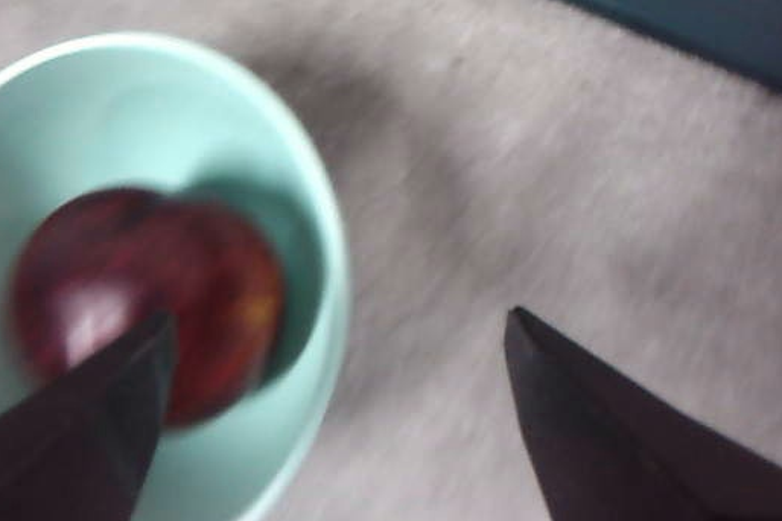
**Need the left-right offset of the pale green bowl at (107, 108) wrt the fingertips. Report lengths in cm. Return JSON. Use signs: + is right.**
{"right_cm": -6.2}

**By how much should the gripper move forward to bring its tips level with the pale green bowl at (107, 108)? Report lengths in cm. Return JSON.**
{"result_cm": 7.1}

